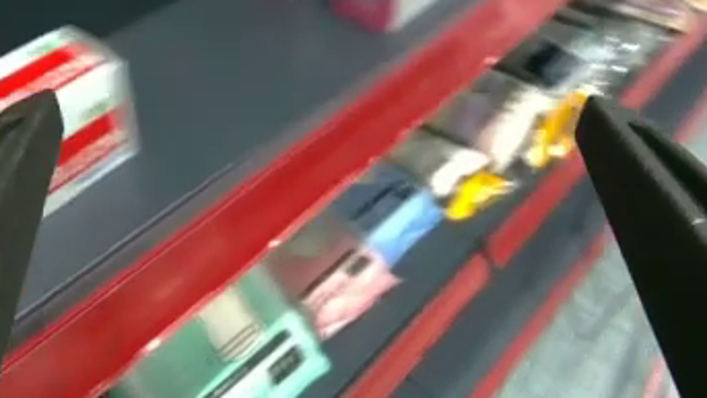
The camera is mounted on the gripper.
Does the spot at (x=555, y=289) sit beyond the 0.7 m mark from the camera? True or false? True.
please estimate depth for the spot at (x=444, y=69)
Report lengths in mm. Around 407 mm.
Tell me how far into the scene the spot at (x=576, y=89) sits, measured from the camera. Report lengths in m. Around 0.942 m.
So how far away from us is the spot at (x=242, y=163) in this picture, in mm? Around 318 mm.
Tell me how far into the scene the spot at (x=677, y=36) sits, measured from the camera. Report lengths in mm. Around 1168 mm.
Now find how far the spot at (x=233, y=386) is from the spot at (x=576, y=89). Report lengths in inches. Around 23.6 in.
